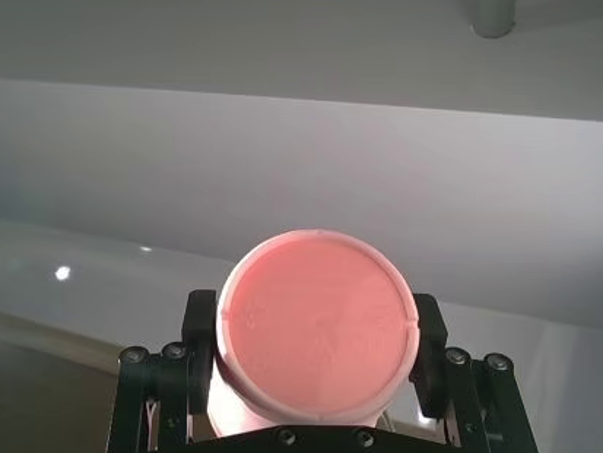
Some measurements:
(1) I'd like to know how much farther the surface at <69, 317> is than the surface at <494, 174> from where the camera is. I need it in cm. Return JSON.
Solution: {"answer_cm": 65.7}
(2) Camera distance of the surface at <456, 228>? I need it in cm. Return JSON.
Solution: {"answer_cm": 89.2}
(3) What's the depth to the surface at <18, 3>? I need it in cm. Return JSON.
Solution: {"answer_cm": 104.1}
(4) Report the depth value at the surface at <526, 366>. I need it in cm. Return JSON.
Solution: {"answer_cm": 107.2}
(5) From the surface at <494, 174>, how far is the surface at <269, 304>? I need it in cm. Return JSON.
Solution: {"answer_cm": 65.7}
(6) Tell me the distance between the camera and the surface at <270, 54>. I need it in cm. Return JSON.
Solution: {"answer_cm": 80.8}
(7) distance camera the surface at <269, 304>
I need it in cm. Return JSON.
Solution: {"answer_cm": 14.9}
